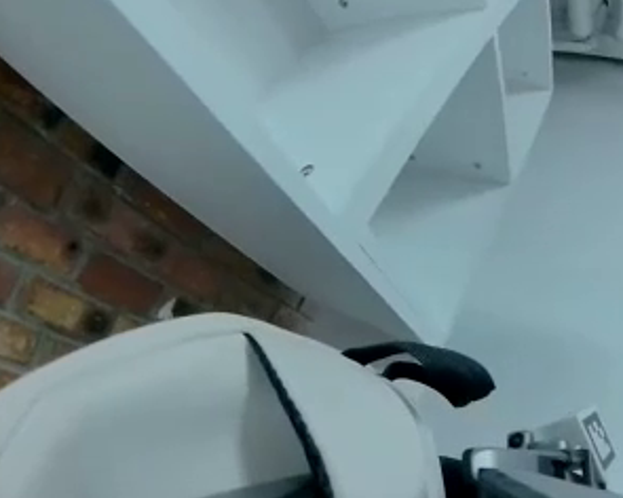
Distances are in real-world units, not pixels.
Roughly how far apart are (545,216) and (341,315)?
66.8 cm

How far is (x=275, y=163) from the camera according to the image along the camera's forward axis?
0.573 feet

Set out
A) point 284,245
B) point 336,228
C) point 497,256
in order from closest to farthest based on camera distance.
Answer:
point 336,228
point 284,245
point 497,256

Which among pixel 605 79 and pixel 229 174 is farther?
pixel 605 79

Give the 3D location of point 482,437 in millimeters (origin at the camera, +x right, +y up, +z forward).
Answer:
(361, -417, 550)

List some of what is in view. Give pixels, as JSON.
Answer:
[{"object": "black carry handle", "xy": [417, 368]}]

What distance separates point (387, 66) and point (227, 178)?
0.676ft

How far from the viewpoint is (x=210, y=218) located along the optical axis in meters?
0.374

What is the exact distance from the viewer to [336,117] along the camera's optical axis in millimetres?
290

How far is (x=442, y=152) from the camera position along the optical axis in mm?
523

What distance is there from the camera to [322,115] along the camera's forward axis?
12.03 inches

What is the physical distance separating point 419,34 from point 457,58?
0.246ft

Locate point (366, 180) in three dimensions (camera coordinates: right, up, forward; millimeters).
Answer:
(37, 49, 227)

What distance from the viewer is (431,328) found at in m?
0.375

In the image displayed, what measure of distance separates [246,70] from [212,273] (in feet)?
0.911

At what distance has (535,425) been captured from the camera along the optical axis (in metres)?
0.496

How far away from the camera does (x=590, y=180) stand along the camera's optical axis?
2.374 feet

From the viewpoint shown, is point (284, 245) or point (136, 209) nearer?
point (284, 245)
